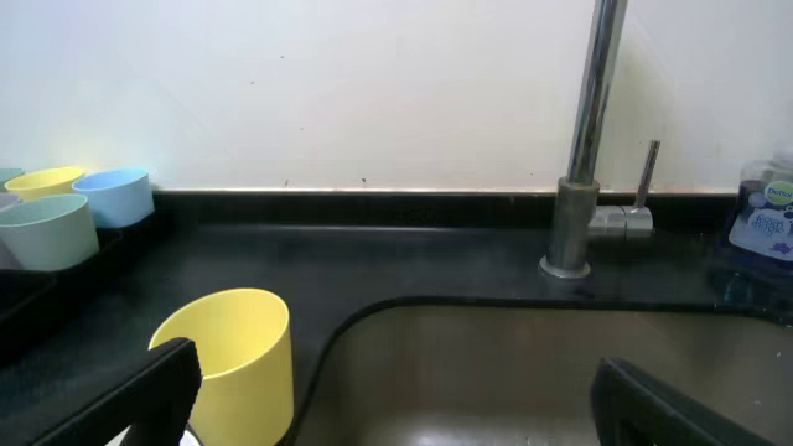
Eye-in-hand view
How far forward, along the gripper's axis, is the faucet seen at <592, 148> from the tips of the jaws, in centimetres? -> ~24.9 centimetres
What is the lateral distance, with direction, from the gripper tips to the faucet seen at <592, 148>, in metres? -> 0.142 metres to the right
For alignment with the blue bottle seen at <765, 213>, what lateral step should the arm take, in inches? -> 12.0 inches to the right
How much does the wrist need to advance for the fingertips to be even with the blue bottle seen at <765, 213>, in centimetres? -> ~25.0 centimetres
